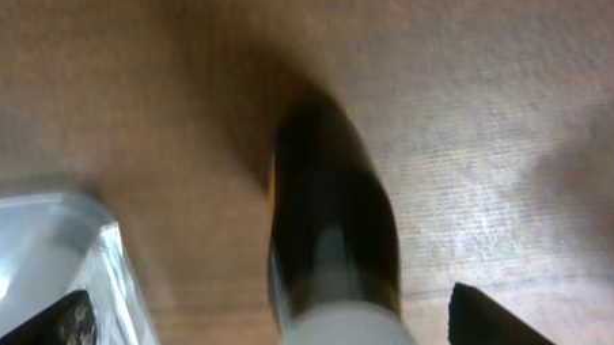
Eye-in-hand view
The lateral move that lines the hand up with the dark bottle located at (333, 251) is 1.7 centimetres to the right.
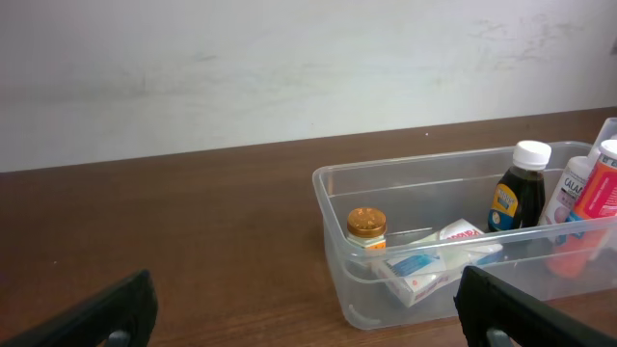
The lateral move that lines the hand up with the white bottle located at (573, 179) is 27.1 centimetres to the right.
